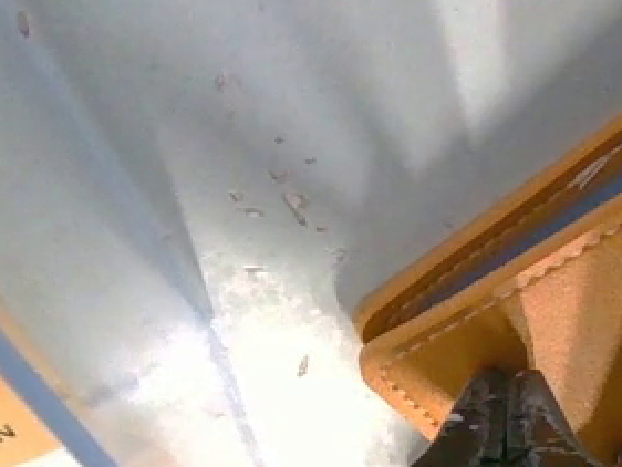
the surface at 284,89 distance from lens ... 12.4 cm
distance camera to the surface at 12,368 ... 13.4 cm
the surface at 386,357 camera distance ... 14.2 cm
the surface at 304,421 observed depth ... 15.7 cm
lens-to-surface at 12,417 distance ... 13.6 cm
